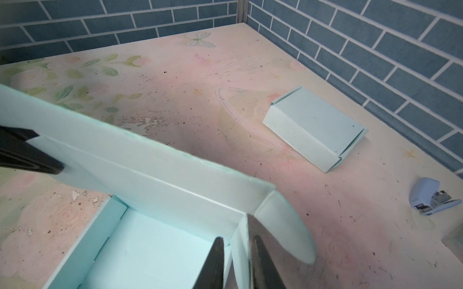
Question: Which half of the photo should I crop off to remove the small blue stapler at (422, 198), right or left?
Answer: right

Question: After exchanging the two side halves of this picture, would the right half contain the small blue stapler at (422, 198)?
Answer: no

